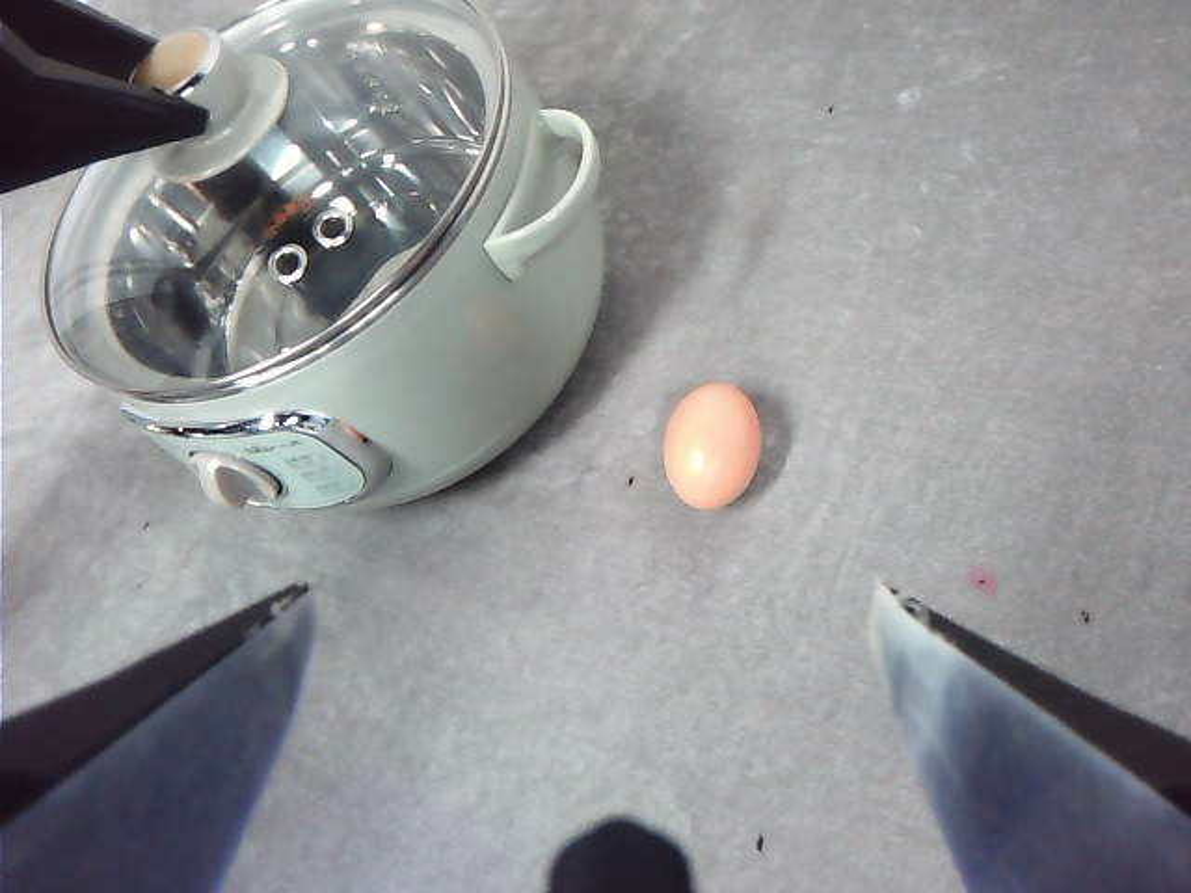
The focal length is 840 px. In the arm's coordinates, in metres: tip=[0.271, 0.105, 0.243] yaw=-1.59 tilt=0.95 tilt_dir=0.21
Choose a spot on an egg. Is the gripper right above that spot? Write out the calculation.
Egg: at (713, 443)
Where the gripper would land: (788, 809)
Error right in the image ~ -0.012 m
Error up in the image ~ 0.137 m
Image right, in the arm's axes = (cos(yaw), sin(yaw)) = (cos(-1.59), sin(-1.59)) = (-0.019, -1.000)
Image up, in the arm's axes = (-sin(yaw), cos(yaw)) = (1.000, -0.019)
Move = error right * image right + error up * image up = -0.012 * (-0.019, -1.000) + 0.137 * (1.000, -0.019) = (0.137, 0.009) m
New position = tip + move = (0.271, 0.105) + (0.137, 0.009) = (0.408, 0.114) m
Length of the move = sqrt(0.137**2 + 0.009**2) = 0.137 m
Lined up (within 0.02 m)? 0.137 >= 0.02, so no
